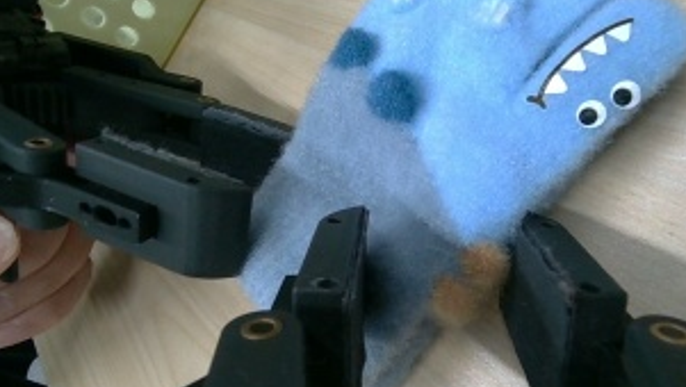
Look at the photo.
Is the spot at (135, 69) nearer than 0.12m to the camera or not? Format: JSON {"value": false}
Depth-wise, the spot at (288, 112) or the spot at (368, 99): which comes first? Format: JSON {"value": "spot at (368, 99)"}
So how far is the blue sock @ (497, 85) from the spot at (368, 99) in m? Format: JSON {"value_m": 0.033}
